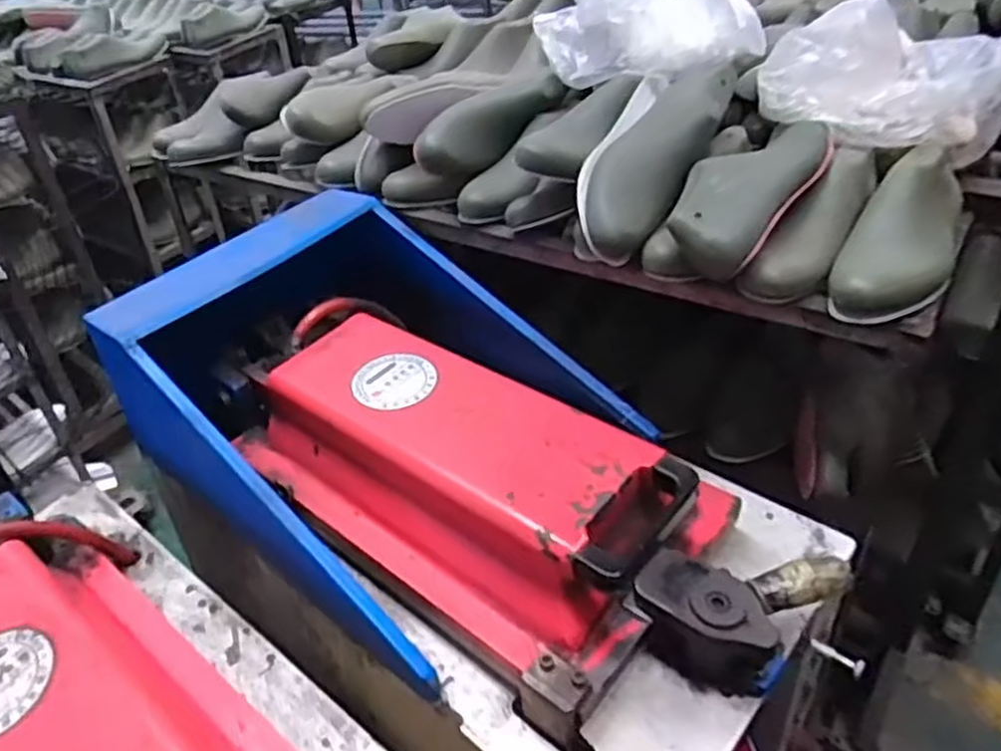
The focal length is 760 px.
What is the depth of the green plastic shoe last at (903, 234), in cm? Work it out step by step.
Opposite edges: (945, 149), (849, 323)
Actual span ≈ 19.9 cm
Span in the image = √((945 - 849)² + (323 - 149)²) = 199 px
Distance = focal length · actual span / span in the image = 760 · 19.9 / 199 = 76.0 cm
